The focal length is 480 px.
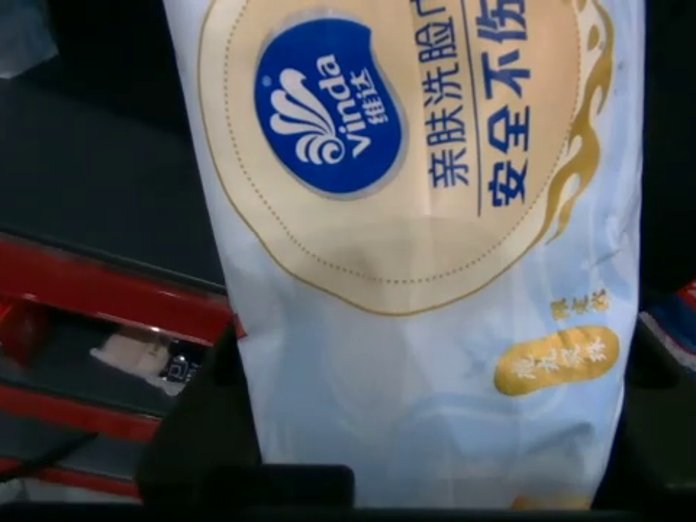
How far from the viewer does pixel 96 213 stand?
1.177 ft

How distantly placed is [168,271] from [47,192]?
0.107m

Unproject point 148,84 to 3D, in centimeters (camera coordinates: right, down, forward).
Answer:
(-17.1, -15.2, 42.4)

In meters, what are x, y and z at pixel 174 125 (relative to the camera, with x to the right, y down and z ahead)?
(-0.145, -0.114, 0.414)

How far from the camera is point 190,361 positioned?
687 millimetres

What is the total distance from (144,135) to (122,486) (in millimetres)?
869

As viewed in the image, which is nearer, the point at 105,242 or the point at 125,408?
the point at 105,242

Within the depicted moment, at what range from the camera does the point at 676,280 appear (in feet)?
1.243

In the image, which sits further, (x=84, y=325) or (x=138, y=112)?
(x=84, y=325)

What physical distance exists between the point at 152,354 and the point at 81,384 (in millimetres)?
101

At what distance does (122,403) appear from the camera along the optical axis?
68.9cm

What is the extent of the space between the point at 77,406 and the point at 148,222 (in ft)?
1.480

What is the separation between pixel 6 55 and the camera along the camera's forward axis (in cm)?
38.5

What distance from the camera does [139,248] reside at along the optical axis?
1.154ft

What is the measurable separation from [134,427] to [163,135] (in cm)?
47.6

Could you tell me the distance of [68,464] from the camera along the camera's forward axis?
99.7 centimetres

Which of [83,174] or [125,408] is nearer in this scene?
[83,174]

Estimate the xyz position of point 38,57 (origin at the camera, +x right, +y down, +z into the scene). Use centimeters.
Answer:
(-25.0, -16.6, 40.6)

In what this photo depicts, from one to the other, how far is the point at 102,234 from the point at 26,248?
46 millimetres

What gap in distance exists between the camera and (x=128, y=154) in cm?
39.0

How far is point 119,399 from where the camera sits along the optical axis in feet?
2.263
